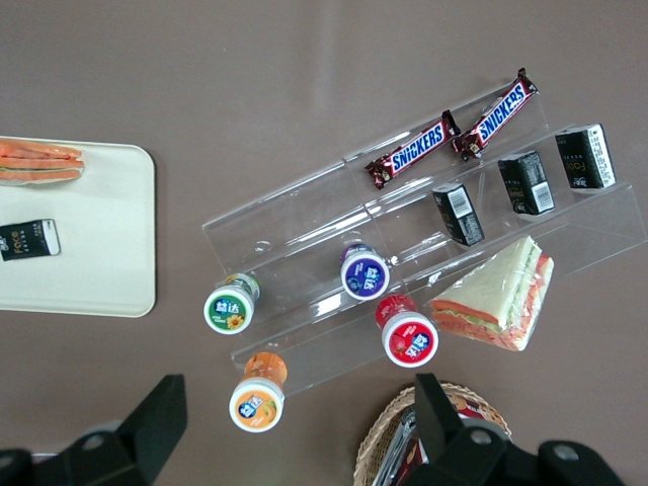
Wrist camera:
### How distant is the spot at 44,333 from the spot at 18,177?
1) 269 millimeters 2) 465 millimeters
1

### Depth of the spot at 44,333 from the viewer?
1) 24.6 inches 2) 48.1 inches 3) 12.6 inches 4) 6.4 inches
1

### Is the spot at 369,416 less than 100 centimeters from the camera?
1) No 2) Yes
2

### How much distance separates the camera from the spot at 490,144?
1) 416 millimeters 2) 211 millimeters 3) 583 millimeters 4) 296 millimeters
3

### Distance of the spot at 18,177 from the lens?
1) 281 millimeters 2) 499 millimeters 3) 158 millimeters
2

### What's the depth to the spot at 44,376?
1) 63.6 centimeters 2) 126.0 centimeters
1

